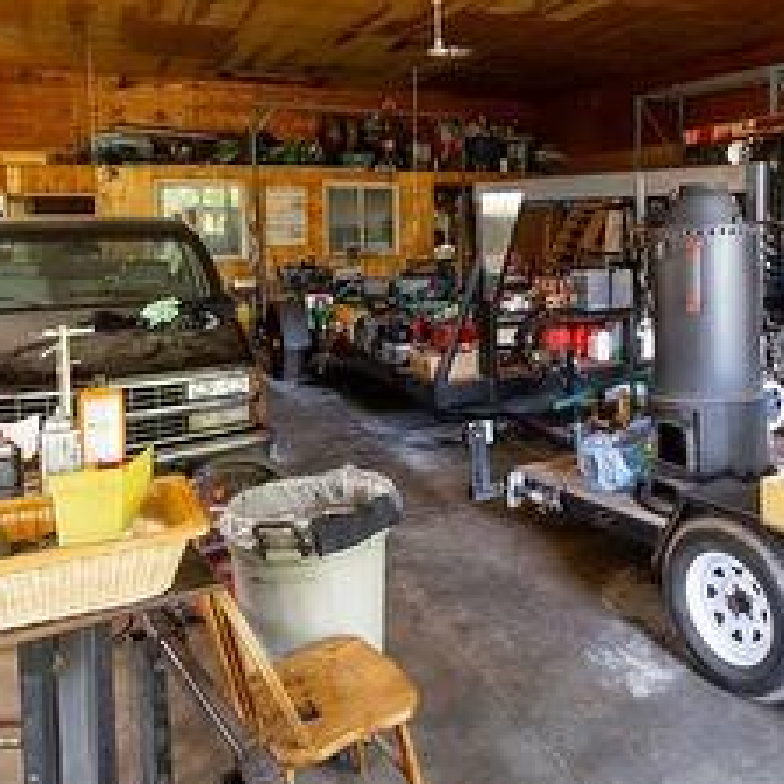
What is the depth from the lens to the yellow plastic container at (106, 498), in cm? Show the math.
Edges: (45, 493), (154, 466)
True size across the view: about 19.1 cm
Size in the image = sqrt((154 - 45)^2 + (493 - 466)^2) = 112 px
Focal length: about 820 px
Depth = focal length * true size / size in the image = 820 * 19.1 / 112 = 139.8 cm
